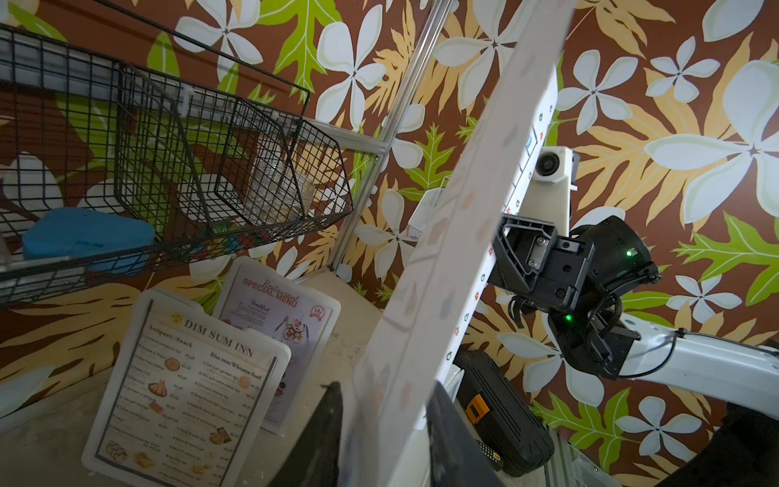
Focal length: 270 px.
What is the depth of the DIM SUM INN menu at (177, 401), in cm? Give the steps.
True size ~ 16.7 cm
Edges: (112, 375), (256, 433)
Size in the image = sqrt((256 - 112)**2 + (433 - 375)**2) = 155 px
Depth = focal length * true size / size in the image = 270 * 16.7 / 155 = 29.1 cm
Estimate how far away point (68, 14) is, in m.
0.21
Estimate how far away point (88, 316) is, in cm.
35.4
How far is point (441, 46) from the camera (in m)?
0.68
